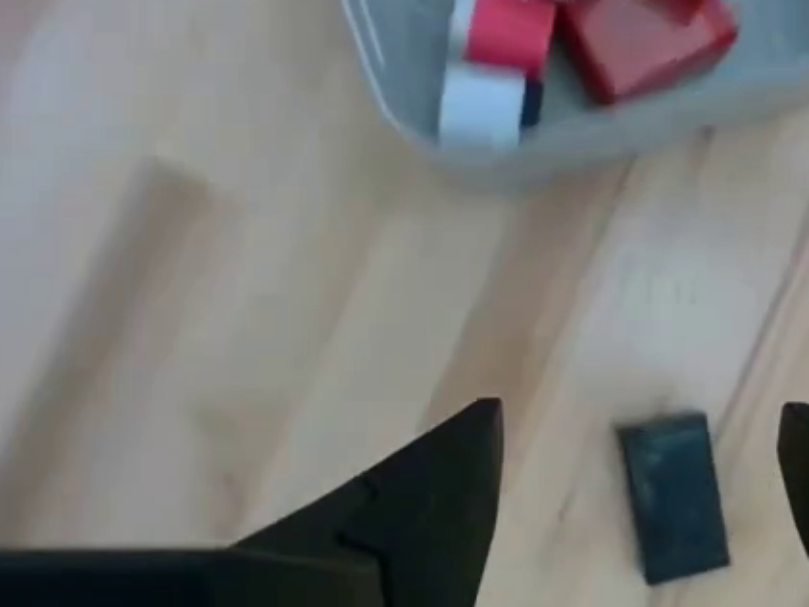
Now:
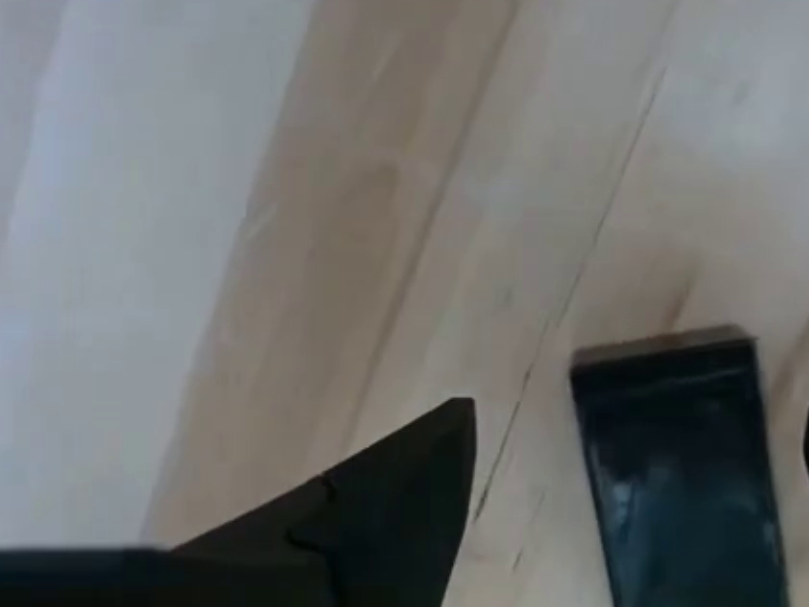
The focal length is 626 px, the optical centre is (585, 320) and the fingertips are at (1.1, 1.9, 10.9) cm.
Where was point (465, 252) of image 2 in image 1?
[561, 375]
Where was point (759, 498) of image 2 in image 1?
[713, 491]
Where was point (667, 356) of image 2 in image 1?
[662, 422]
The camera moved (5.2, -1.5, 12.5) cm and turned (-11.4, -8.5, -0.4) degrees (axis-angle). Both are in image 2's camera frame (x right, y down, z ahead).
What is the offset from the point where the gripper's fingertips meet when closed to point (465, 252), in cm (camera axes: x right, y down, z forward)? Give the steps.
Match in image 1: (561, 375)
Lens distortion: small
Corrected for the turn = (561, 375) rotated by (11.4, 8.5, 0.4) degrees = (655, 250)
Shift in x = 655 - 465 = 190 px
Pixels from centre = 655 - 585 = 70 px
Depth = (focal length * move right - pixels from centre * move ahead) / shift = (626 * 5.2 - 70 * 12.5) / 190 = (3255.2 - 875) / 190 = 2380.2 / 190 = 12.5 cm
Right of the camera = (x - centre x) * depth / focal length = (465 - 585) * 12.5 / 626 = -2.4 cm
Down from the camera = (y - centre y) * depth / focal length = (252 - 320) * 12.5 / 626 = -1.4 cm
From the fingertips = (right, down, depth) - fingertips = (-2.4, -1.4, 12.5) - (1.1, 1.9, 10.9) = (-3.5, -3.3, 1.6) cm
Between the fingers? no
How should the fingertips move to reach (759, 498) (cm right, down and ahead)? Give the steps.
Match in image 1: (713, 491)
Lens distortion: small
Corrected for the turn = (713, 491) rotated by (11.4, 8.5, 0.4) degrees = (807, 368)
Shift in y = 368 - 498 = -130 px
Pixels from centre = 368 - 320 = 48 px
Depth = (focal length * move down - pixels from centre * move ahead) / shift = (626 * (-1.5) - 48 * 12.5) / (-130) = (-939 - 600) / (-130) = -1539 / (-130) = 11.8 cm
Right of the camera = (x - centre x) * depth / focal length = (759 - 585) * 11.8 / 626 = 3.3 cm
Down from the camera = (y - centre y) * depth / focal length = (498 - 320) * 11.8 / 626 = 3.4 cm
From the fingertips = (right, down, depth) - fingertips = (3.3, 3.4, 11.8) - (1.1, 1.9, 10.9) = (2.2, 1.5, 0.9) cm
Between the fingers? maybe
